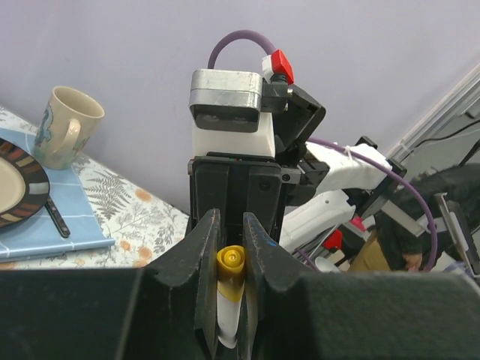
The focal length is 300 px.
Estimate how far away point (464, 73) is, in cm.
63.2
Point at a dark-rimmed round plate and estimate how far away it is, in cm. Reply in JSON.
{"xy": [24, 179], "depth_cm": 48.1}
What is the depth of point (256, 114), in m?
0.17
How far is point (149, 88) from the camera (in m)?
0.65
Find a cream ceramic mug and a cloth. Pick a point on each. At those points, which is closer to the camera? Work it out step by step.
Cream ceramic mug: pixel (72, 116), depth ≈ 50.6 cm
Cloth: pixel (31, 239), depth ≈ 42.5 cm
Compare the depths: 42.5 < 50.6
Closer to the camera: cloth
